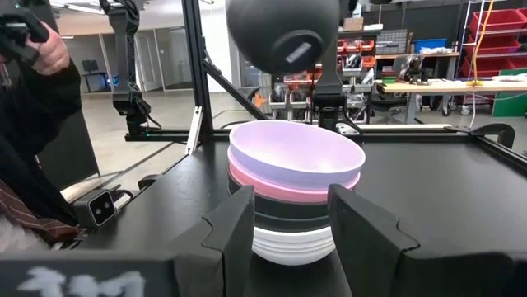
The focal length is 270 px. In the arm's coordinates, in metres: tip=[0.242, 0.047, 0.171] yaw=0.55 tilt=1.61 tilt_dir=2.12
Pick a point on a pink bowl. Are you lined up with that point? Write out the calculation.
Pink bowl: at (277, 192)
Going straight down, the gripper lands: below the picture
Gap right in the picture ≈ -0.003 m
Gap up in the picture ≈ 0.130 m
Picture right, in the arm's axes = (cos(yaw), sin(yaw)) = (cos(0.55), sin(0.55)) = (0.853, 0.523)
Picture up, in the arm's axes = (-sin(yaw), cos(yaw)) = (-0.523, 0.853)
Move = gap right × picture right + gap up × picture up = -0.003 × (0.853, 0.523) + 0.130 × (-0.523, 0.853) = (-0.071, 0.109) m
Target = tip + move = (0.242, 0.047) + (-0.071, 0.109) = (0.171, 0.156) m
Distance to move = √((-0.071)² + 0.109²) = 0.130 m
Lined up (within 0.02 m)? 0.130 ≥ 0.02, so no
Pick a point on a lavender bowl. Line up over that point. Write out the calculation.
Lavender bowl: at (297, 155)
Going straight down, the gripper lands: below the picture
Gap right in the picture ≈ 0.030 m
Gap up in the picture ≈ 0.240 m
Picture right, in the arm's axes = (cos(yaw), sin(yaw)) = (cos(0.55), sin(0.55)) = (0.853, 0.523)
Picture up, in the arm's axes = (-sin(yaw), cos(yaw)) = (-0.523, 0.853)
Move = gap right × picture right + gap up × picture up = 0.030 × (0.853, 0.523) + 0.240 × (-0.523, 0.853) = (-0.100, 0.220) m
Target = tip + move = (0.242, 0.047) + (-0.100, 0.220) = (0.142, 0.267) m
Distance to move = √((-0.100)² + 0.220²) = 0.242 m
Lined up already (within 0.02 m)? 0.242 ≥ 0.02, so no
